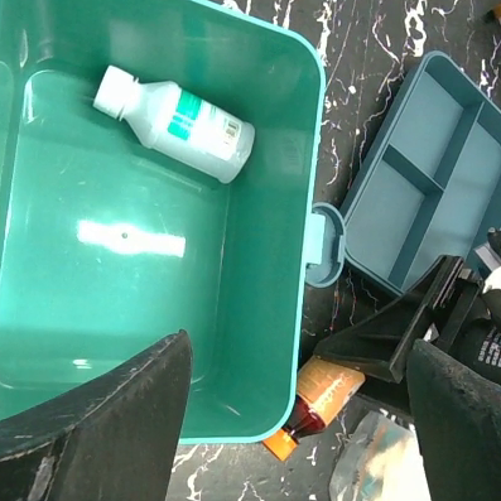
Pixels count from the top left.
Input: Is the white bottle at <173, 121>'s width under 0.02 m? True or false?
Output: false
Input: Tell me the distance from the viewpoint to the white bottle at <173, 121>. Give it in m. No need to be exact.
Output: 0.31 m
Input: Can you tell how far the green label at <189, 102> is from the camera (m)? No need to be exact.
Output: 0.31 m
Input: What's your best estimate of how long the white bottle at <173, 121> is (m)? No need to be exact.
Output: 0.10 m
